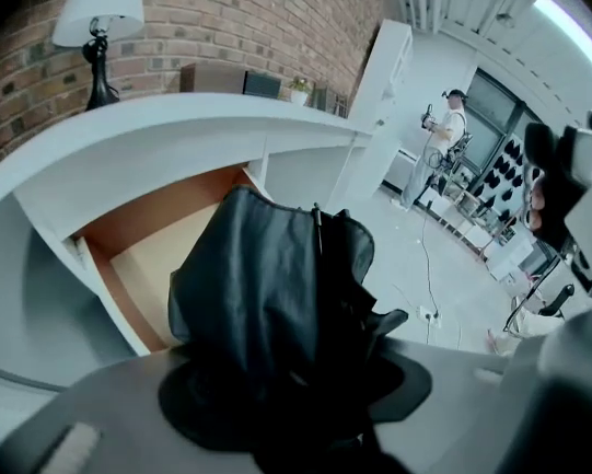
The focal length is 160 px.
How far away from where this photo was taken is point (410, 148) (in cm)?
199.5

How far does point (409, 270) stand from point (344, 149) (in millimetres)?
1034

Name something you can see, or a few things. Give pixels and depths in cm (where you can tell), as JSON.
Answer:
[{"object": "drawer", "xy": [161, 247], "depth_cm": 25.1}, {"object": "person", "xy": [442, 138]}]

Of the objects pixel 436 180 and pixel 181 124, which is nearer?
pixel 181 124

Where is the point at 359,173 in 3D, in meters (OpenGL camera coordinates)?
(0.710, 0.726, -1.753)

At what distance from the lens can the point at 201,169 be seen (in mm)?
197

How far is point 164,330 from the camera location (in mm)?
195

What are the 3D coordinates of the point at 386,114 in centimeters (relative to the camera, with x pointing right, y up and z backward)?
(119.4, 167.0, -179.4)

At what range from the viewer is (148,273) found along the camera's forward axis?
0.222 m

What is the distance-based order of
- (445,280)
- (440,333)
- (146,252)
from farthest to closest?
(445,280)
(440,333)
(146,252)

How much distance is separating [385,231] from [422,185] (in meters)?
0.980

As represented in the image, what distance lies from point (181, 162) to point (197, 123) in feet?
0.159

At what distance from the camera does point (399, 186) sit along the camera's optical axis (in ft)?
7.638

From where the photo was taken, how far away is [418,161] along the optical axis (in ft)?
5.377

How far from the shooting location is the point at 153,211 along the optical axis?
226 millimetres

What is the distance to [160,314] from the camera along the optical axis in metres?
0.205

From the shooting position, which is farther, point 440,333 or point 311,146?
point 440,333

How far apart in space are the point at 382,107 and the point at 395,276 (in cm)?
220.0
